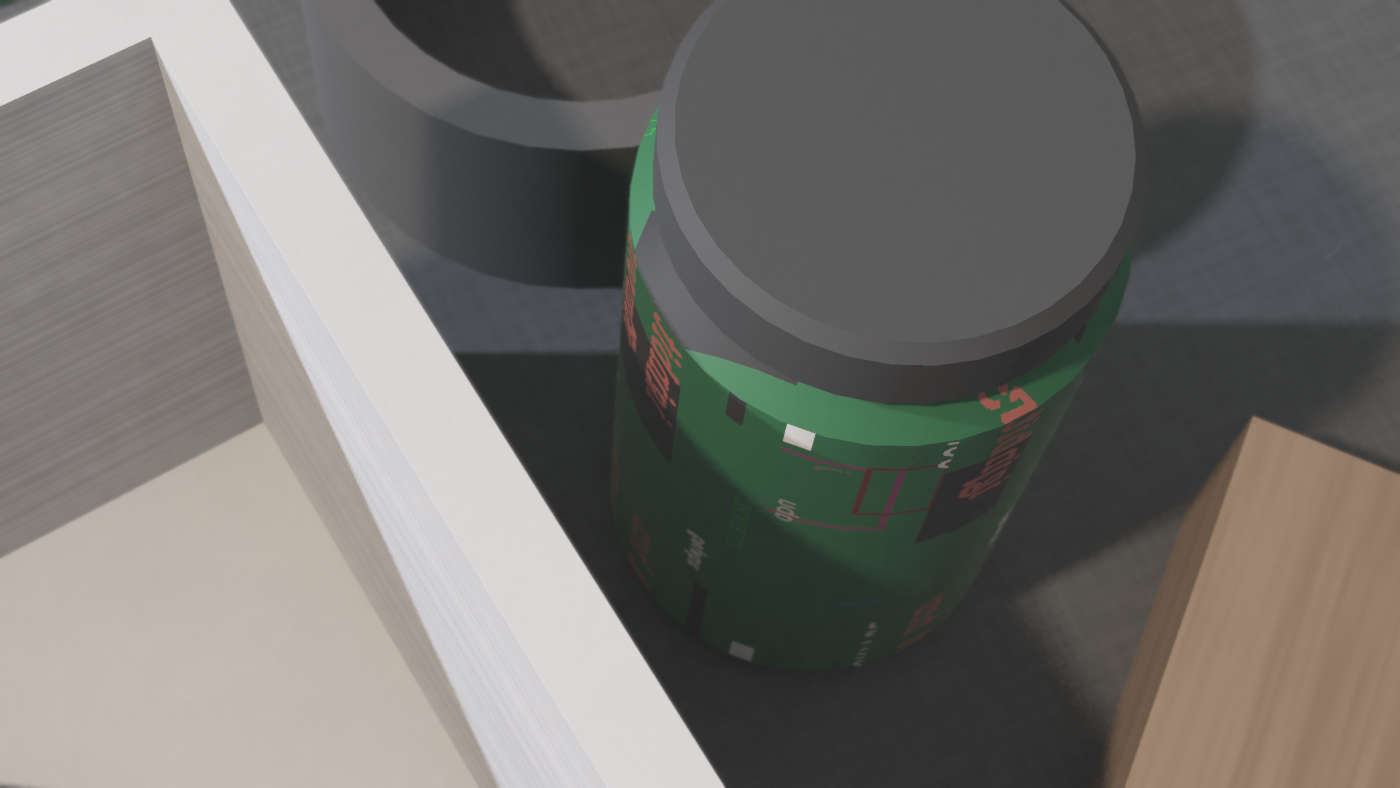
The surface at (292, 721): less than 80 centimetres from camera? Yes.
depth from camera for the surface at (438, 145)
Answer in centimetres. Roughly 35.5 centimetres.
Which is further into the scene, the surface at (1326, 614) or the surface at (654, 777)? It would be the surface at (1326, 614).
